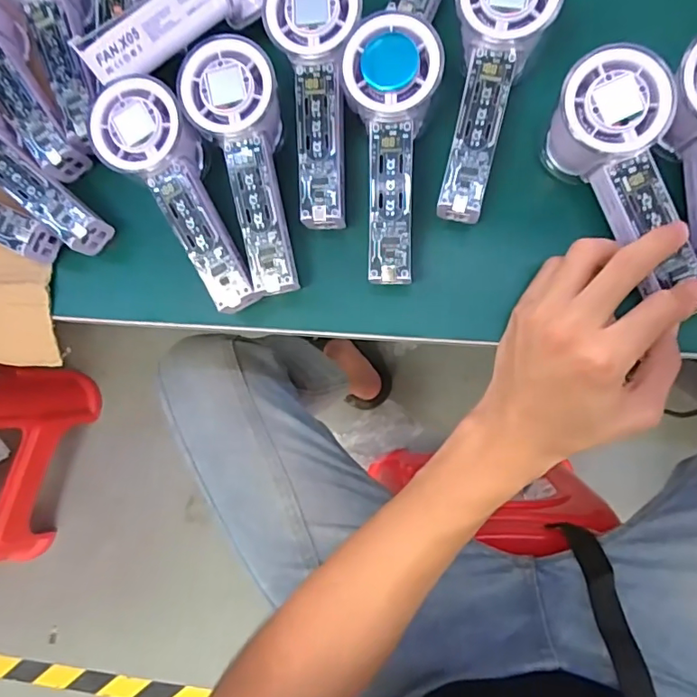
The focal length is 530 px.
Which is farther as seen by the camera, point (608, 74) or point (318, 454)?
point (318, 454)

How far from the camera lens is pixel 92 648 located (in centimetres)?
129.0

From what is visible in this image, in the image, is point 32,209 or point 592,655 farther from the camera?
point 592,655

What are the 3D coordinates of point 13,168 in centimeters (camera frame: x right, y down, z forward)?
(-21.5, -11.6, 34.4)

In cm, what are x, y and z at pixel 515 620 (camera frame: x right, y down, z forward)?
(14.1, 22.9, 44.9)

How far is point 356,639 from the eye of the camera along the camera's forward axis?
316mm

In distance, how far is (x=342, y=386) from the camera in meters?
0.830

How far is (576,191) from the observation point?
0.348 m

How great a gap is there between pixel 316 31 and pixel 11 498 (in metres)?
1.078

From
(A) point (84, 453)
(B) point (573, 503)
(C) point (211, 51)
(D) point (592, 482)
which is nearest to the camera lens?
(C) point (211, 51)

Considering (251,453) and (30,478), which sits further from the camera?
(30,478)

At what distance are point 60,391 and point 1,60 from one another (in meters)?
0.891

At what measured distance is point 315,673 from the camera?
31.1cm

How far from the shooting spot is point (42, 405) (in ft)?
3.528

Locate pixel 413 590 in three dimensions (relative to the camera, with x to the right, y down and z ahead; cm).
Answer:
(4.0, 14.7, 32.3)

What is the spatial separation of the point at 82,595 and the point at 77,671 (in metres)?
0.158

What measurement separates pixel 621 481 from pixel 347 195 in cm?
90.1

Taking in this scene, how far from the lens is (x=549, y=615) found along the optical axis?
0.454 m

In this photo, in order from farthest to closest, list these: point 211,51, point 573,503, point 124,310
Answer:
point 573,503 > point 124,310 > point 211,51

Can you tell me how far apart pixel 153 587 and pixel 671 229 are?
144.1 cm

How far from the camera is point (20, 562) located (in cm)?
120.9

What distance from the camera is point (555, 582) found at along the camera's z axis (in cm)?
47.8

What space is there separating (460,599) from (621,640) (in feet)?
0.409
